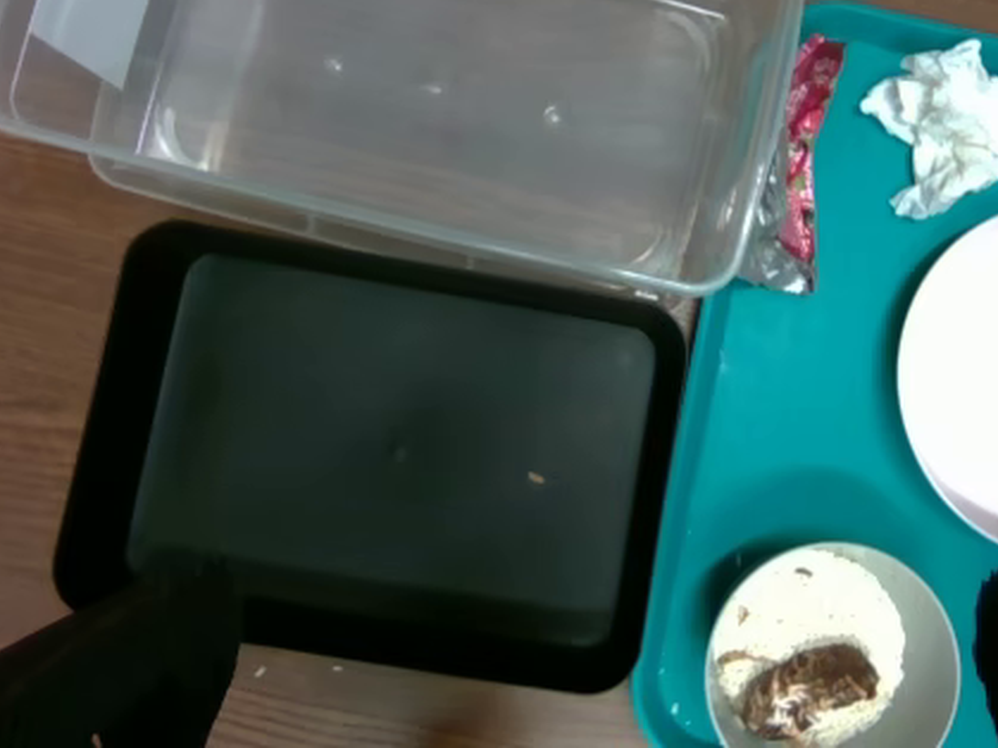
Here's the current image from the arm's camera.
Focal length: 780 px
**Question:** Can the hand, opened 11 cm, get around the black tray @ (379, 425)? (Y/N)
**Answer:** N

